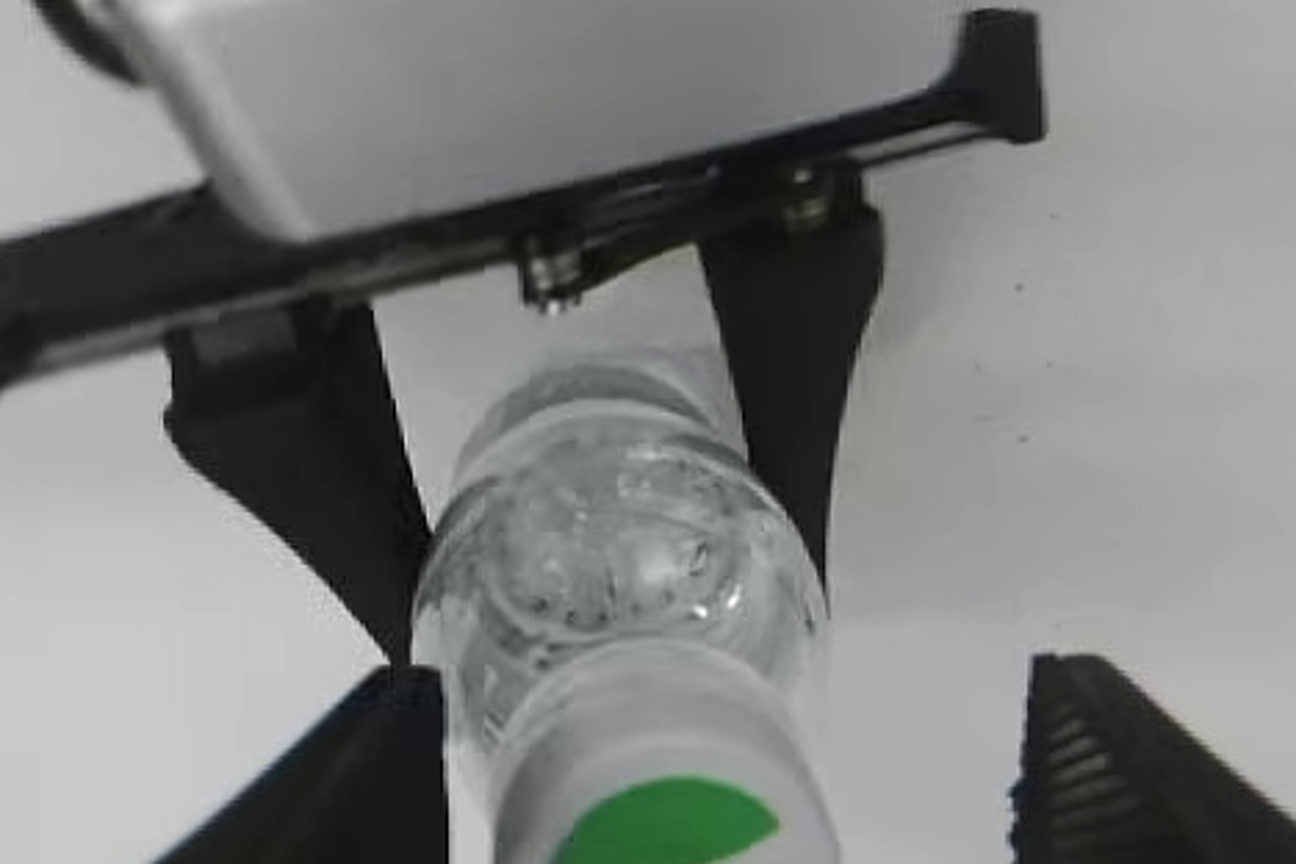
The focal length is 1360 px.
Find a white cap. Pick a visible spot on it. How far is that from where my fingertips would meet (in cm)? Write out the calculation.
Where the fingertips would meet: at (743, 766), depth ≈ 12.1 cm
White cap: at (668, 862), depth ≈ 11.6 cm
Forward = object depth - fingertip depth = 11.6 - 12.1 = -0.5 cm
Right of the fingertips ≈ -0.6 cm
Down from the fingertips ≈ 0.7 cm
Straight-line distance = √(forward² + right² + down²) = √((-0.5)² + (-0.6)² + 0.7²) = 1.0 cm
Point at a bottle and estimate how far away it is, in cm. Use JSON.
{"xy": [618, 616], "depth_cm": 15.7}
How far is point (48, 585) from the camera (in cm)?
28.1
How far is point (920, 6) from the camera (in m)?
0.12
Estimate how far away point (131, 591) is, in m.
0.28
